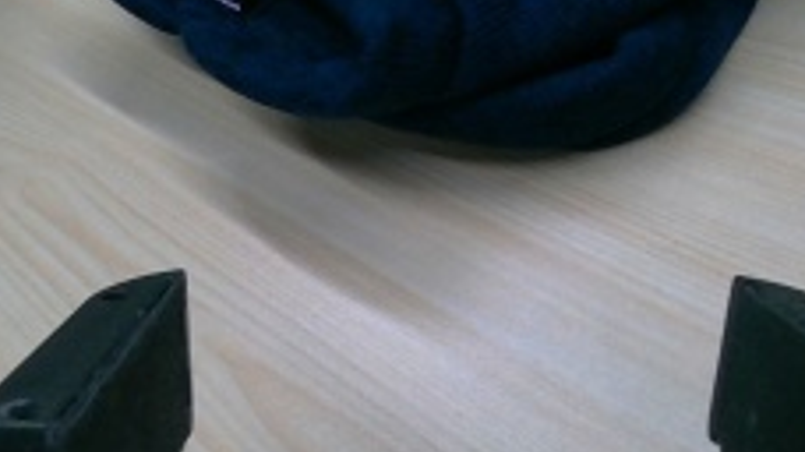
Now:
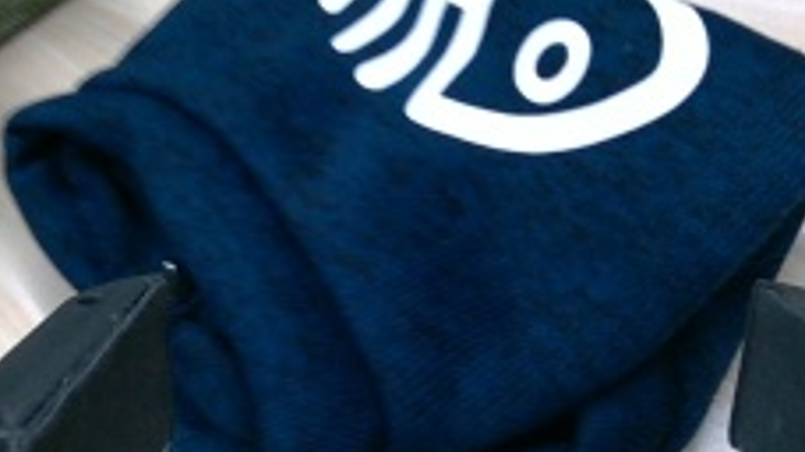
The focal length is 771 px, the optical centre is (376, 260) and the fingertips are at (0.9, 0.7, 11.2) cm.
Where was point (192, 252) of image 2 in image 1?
out of view
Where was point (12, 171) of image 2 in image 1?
out of view
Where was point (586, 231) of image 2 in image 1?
out of view
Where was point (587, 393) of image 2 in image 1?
[625, 15]
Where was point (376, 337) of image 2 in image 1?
out of view
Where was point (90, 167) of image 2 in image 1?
out of view
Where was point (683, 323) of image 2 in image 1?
out of view
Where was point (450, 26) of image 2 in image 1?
out of view
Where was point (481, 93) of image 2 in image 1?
out of view
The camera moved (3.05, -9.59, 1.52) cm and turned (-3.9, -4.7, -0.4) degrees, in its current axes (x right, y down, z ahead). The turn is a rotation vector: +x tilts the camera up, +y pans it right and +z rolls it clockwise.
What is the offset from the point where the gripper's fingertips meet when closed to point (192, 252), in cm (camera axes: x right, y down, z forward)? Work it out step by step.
Same point in image 1: out of view, so can't triangulate
Depth ≈ 17.8 cm
Right of the camera = (x - centre x) * depth / focal length = (192 - 376) * 17.8 / 771 = -4.2 cm
Down from the camera = (y - centre y) * depth / focal length = (252 - 260) * 17.8 / 771 = -0.2 cm
Offset = (right, down, depth) - fingertips = (-4.2, -0.2, 17.8) - (0.9, 0.7, 11.2) = (-5.1, -0.9, 6.6) cm
Between the fingers? no
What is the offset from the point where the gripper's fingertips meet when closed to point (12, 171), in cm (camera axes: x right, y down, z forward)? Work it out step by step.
Same point in image 1: out of view, so can't triangulate
Depth ≈ 22.6 cm
Right of the camera = (x - centre x) * depth / focal length = (12 - 376) * 22.6 / 771 = -10.7 cm
Down from the camera = (y - centre y) * depth / focal length = (171 - 260) * 22.6 / 771 = -2.6 cm
Offset = (right, down, depth) - fingertips = (-10.7, -2.6, 22.6) - (0.9, 0.7, 11.2) = (-11.6, -3.3, 11.4) cm
Between the fingers? no
